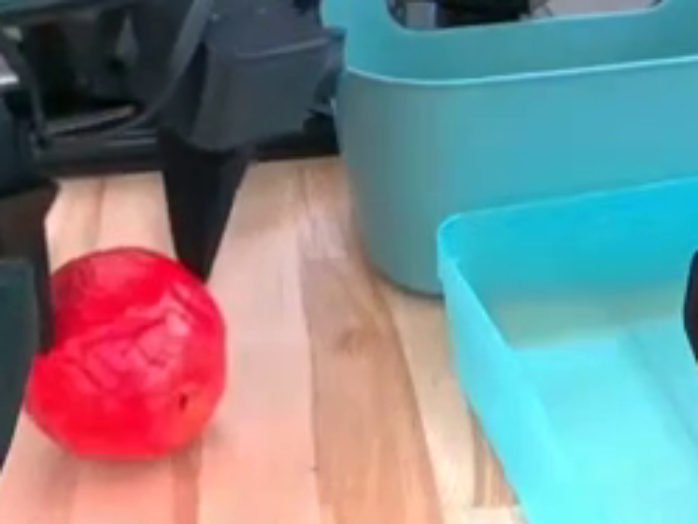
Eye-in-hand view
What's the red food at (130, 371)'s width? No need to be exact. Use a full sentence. The true width of the red food at (130, 371) is 6 centimeters.
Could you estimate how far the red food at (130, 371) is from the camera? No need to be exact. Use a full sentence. Relative to the camera, the red food at (130, 371) sits at a depth of 32 centimeters.
